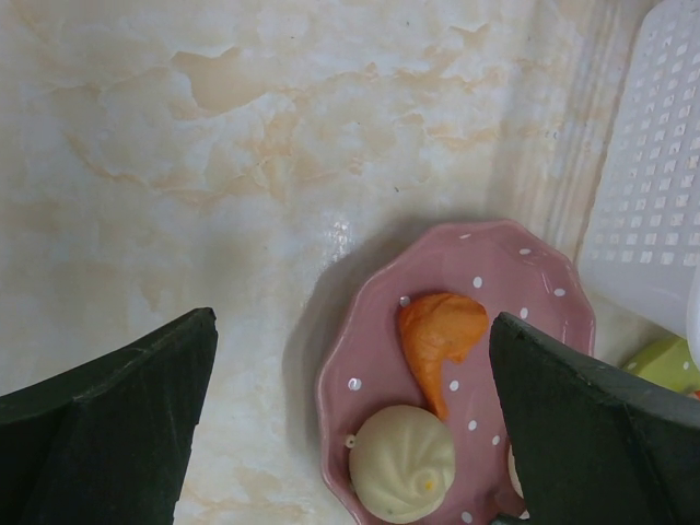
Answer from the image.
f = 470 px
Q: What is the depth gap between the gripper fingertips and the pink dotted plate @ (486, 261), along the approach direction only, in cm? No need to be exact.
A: 10
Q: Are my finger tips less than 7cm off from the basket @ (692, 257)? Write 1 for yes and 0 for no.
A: 0
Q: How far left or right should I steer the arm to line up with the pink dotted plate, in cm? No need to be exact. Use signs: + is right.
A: 8
